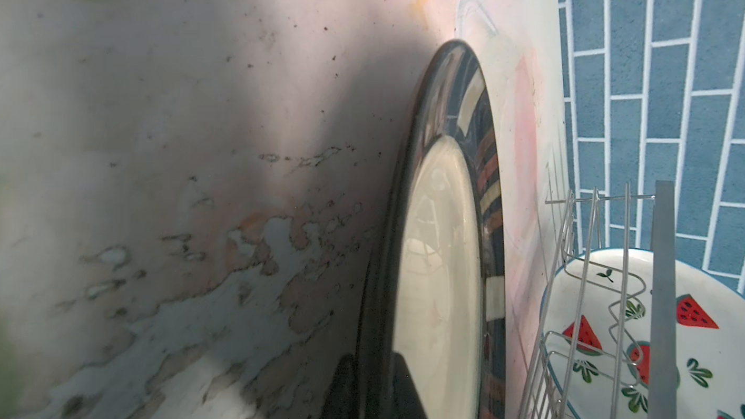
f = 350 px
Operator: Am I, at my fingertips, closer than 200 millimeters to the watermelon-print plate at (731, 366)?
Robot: Nope
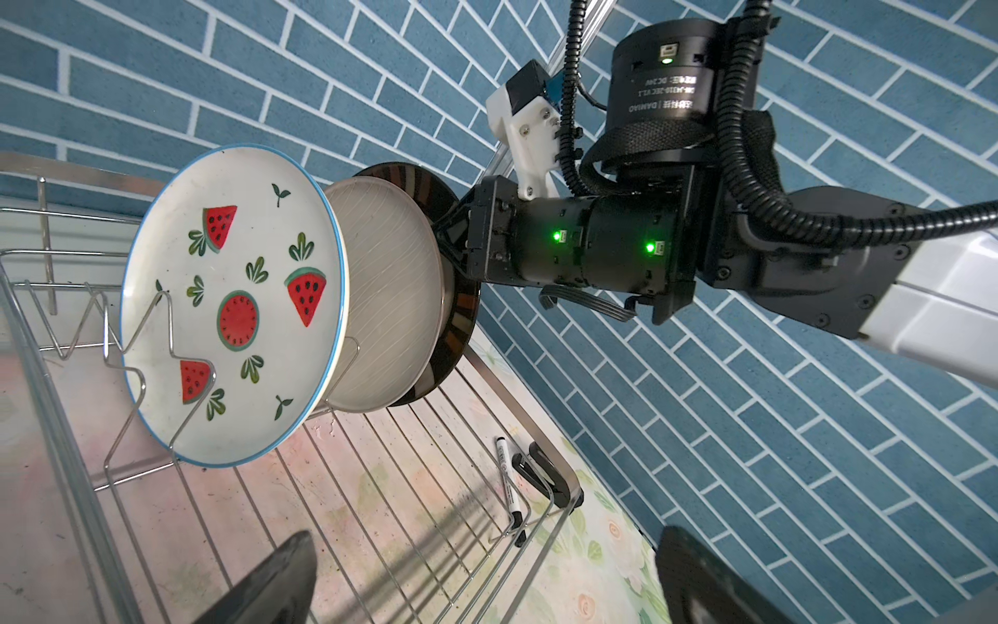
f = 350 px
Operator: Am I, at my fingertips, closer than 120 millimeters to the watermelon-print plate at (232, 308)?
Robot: Nope
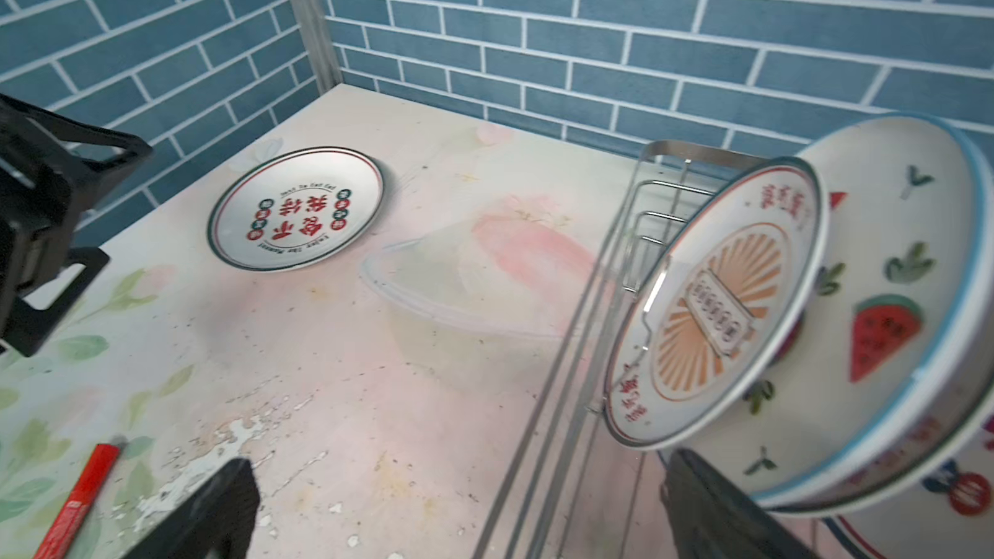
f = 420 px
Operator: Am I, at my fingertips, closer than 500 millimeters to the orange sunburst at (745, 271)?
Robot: Yep
